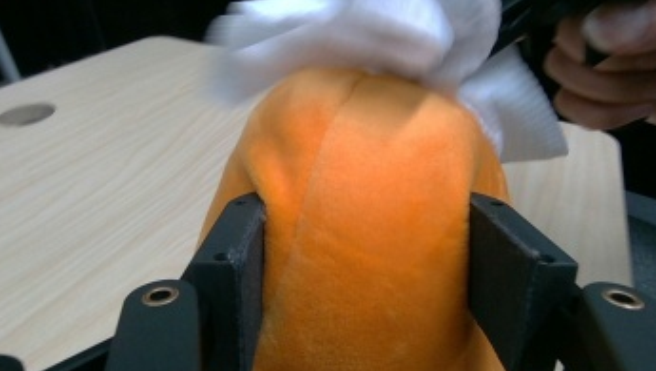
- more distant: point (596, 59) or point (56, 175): point (56, 175)
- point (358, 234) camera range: 80 mm
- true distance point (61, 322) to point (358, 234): 204 mm
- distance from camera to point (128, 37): 1350 mm
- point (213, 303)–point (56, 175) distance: 314 mm
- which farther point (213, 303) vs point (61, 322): point (61, 322)
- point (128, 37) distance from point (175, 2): 240 mm
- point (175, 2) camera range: 1234 mm
